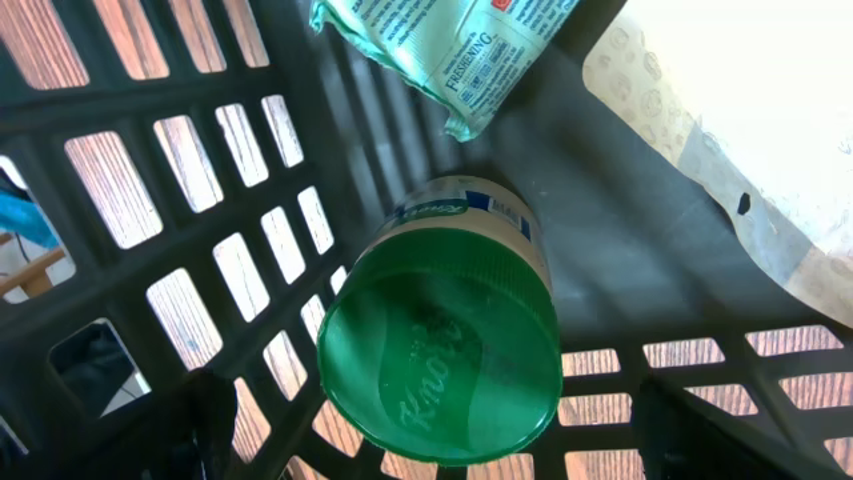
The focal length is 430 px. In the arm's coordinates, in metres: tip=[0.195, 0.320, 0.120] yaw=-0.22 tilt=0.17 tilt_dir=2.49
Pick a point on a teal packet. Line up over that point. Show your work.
Teal packet: at (460, 46)
Spot straight below the gripper: (434, 349)
Offset right in the image ≈ -0.001 m
Offset up in the image ≈ 0.073 m
Image right, in the arm's axes = (cos(yaw), sin(yaw)) = (cos(-0.22), sin(-0.22)) = (0.976, -0.218)
Image up, in the arm's axes = (-sin(yaw), cos(yaw)) = (0.218, 0.976)
Move = offset right * image right + offset up * image up = -0.001 * (0.976, -0.218) + 0.073 * (0.218, 0.976) = (0.015, 0.071) m
New position = tip + move = (0.195, 0.320) + (0.015, 0.071) = (0.210, 0.391) m
Distance to move = sqrt(0.015^2 + 0.071^2) = 0.073 m
Lined up to begin with (within 0.02 m)? 0.073 >= 0.02, so no
